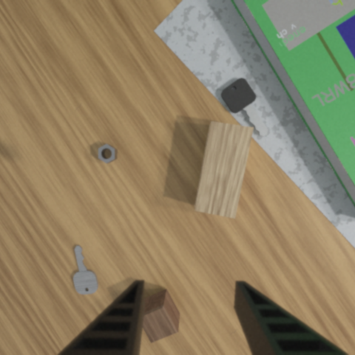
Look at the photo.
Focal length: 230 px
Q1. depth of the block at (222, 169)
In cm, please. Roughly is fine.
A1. 19

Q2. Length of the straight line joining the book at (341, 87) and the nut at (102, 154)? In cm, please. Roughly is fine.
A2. 21

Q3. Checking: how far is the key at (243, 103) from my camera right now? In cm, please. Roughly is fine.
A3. 21

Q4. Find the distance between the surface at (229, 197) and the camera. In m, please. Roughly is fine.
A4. 0.20

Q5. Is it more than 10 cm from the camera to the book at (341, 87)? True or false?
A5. true

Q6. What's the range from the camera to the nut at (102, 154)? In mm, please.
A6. 217

